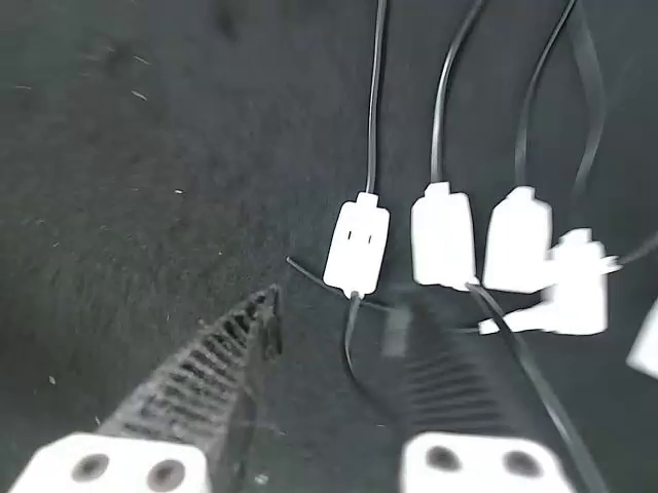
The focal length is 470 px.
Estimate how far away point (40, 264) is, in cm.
28.6
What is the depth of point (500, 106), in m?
0.271
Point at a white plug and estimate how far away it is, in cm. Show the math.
Location: (442, 223)
Edge pixels: (439, 183), (445, 286)
Size in the image = sqrt((445 - 439)^2 + (286 - 183)^2) = 103 px
Real size ≈ 6.0 cm
Distance from the camera = focal length * real size / size in the image = 470 * 6.0 / 103 = 27.4 cm
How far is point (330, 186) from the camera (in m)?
0.277
